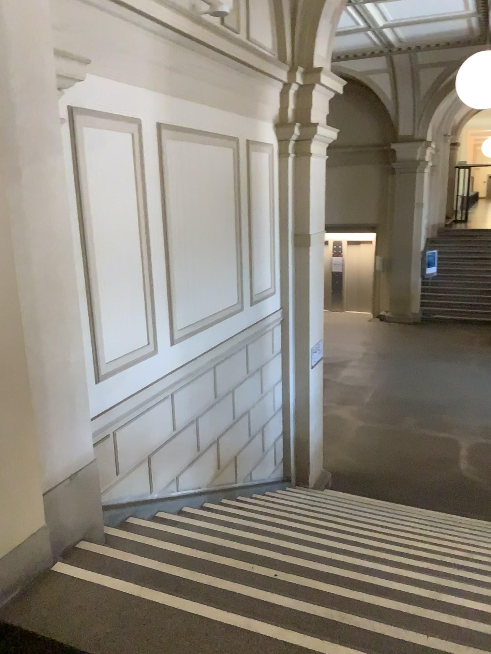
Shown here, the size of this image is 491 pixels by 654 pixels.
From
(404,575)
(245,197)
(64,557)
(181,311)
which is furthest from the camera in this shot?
(245,197)

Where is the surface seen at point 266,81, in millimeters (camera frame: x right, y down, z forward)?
(176, -2201, 4949)

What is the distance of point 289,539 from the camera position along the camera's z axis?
3.32 meters

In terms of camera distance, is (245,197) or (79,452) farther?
(245,197)

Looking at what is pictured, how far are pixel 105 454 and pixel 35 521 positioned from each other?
1047 millimetres

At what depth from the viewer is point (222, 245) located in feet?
14.7

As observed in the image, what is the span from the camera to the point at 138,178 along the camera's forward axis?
10.9 ft

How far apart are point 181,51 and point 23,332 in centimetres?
243

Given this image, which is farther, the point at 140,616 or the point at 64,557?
the point at 64,557

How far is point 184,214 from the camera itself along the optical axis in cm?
389

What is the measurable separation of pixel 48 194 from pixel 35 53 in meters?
0.54

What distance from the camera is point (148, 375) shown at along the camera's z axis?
358 centimetres

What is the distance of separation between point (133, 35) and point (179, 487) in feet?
9.92

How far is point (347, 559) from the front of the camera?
3025 mm

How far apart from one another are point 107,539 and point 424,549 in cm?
203

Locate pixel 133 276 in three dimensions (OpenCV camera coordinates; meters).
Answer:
(-0.70, -0.30, 3.36)

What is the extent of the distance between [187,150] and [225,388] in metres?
1.99

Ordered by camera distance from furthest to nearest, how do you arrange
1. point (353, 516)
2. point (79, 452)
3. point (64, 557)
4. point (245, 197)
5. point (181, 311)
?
point (245, 197)
point (353, 516)
point (181, 311)
point (79, 452)
point (64, 557)

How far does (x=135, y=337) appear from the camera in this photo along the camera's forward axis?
3434 mm

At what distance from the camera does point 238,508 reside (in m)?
4.07

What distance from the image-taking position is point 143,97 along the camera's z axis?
330 cm

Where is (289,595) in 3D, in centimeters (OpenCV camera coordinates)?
(17, 110, 223)
